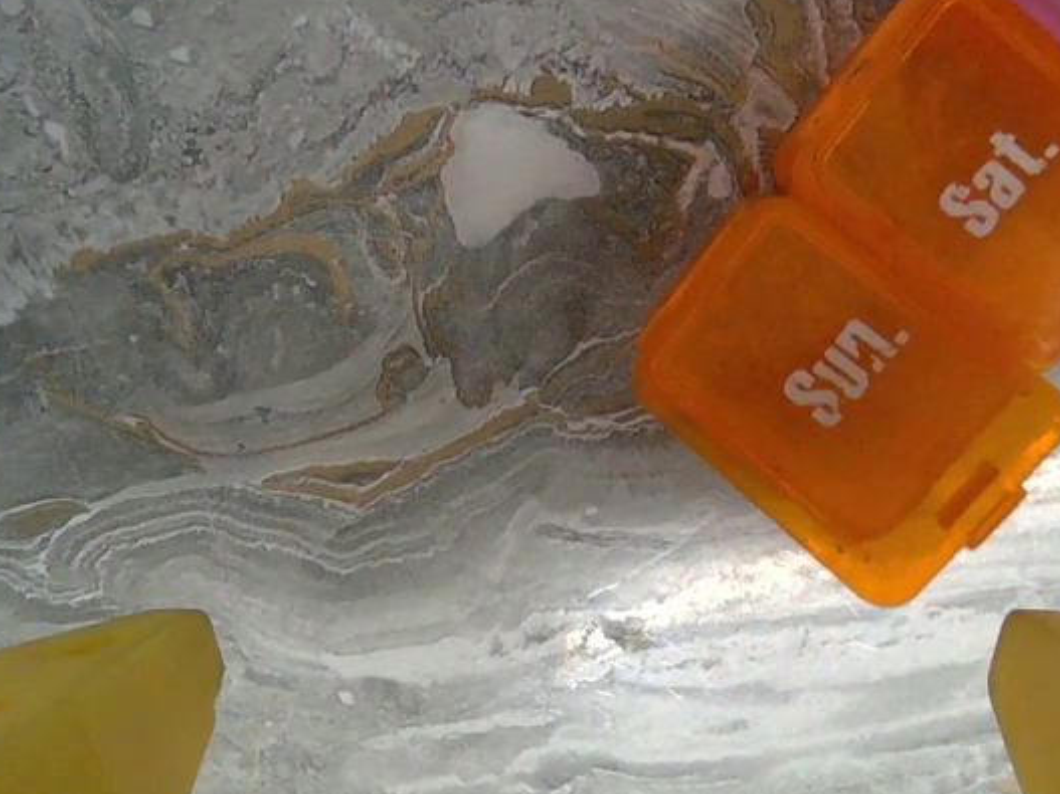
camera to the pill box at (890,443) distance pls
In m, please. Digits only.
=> 0.094
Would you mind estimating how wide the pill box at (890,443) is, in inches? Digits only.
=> 1.2
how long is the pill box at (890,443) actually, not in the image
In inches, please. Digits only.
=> 1.9
